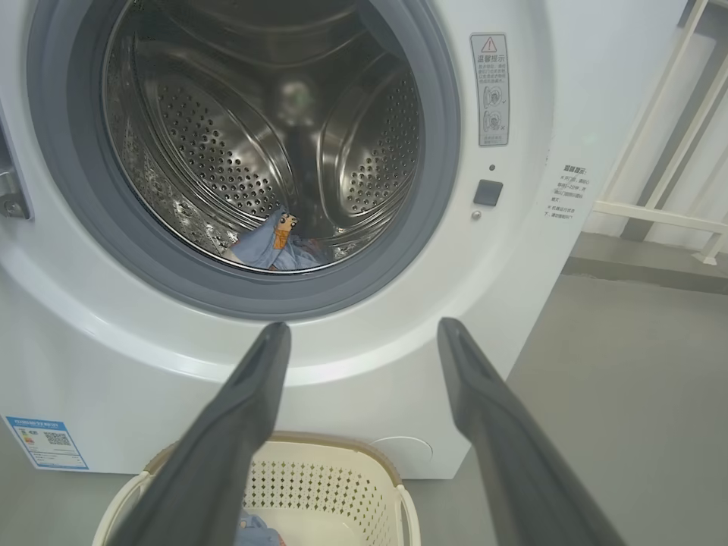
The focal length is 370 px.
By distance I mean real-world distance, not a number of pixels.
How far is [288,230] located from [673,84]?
1279mm

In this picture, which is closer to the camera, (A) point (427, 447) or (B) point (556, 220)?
(B) point (556, 220)

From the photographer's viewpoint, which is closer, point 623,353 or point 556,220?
point 556,220

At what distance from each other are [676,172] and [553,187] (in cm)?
132.2

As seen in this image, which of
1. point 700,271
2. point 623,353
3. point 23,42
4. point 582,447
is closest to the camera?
point 23,42

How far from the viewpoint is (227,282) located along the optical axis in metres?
0.397

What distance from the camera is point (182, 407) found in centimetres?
42.3

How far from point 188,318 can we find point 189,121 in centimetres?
20.8

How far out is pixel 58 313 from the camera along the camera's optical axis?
0.342 metres

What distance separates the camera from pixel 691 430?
69.1 centimetres

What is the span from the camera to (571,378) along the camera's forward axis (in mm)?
773

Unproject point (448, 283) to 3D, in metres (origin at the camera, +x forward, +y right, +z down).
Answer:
(0.375, 0.084, 0.010)

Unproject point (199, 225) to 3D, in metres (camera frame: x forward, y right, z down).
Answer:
(0.441, -0.194, -0.056)

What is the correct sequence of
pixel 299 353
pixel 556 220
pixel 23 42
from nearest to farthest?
1. pixel 23 42
2. pixel 556 220
3. pixel 299 353

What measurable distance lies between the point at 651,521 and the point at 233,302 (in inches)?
26.60

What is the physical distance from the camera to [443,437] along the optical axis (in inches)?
19.34

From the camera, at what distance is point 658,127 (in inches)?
43.83

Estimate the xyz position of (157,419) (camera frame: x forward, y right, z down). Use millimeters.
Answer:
(430, -236, 168)

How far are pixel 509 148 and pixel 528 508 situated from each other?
0.302m

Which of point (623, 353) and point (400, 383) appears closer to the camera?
point (400, 383)

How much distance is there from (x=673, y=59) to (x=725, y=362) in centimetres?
83.5

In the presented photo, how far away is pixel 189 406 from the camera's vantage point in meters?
0.421

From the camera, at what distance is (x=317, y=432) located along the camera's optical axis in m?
0.465
